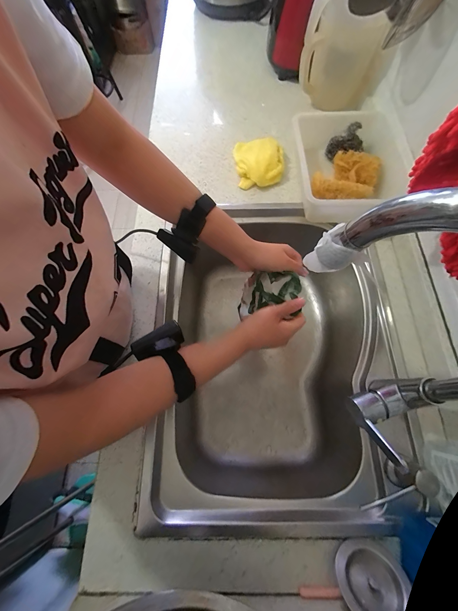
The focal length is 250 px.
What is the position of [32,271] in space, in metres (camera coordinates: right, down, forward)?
(-0.157, -0.027, 0.201)

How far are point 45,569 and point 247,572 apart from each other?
916mm

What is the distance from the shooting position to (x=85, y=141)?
0.920 feet

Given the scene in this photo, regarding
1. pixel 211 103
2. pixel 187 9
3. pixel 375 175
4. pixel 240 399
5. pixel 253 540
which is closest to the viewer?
pixel 253 540

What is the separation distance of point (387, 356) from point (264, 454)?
31.7 cm

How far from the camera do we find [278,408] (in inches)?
23.12

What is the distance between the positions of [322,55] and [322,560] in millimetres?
926

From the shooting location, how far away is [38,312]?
0.21 m

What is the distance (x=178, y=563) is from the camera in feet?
1.11

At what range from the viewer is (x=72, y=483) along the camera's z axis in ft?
3.05

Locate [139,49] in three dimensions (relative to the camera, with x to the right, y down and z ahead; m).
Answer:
(-0.712, -2.023, 1.983)

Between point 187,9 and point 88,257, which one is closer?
point 88,257

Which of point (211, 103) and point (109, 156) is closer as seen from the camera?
point (109, 156)

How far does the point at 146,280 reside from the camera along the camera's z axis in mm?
488

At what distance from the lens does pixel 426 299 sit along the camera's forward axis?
423 mm

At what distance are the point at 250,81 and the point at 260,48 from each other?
124 millimetres

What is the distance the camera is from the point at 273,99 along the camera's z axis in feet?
2.17

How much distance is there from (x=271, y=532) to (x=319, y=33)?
0.91 m

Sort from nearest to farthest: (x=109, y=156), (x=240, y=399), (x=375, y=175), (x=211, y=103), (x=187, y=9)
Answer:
(x=109, y=156) → (x=375, y=175) → (x=240, y=399) → (x=211, y=103) → (x=187, y=9)

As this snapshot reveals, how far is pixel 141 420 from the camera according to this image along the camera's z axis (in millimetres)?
282

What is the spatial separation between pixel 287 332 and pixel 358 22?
632 mm

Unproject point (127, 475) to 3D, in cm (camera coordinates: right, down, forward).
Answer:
(-15.3, 25.6, 37.7)

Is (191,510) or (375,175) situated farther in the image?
(375,175)
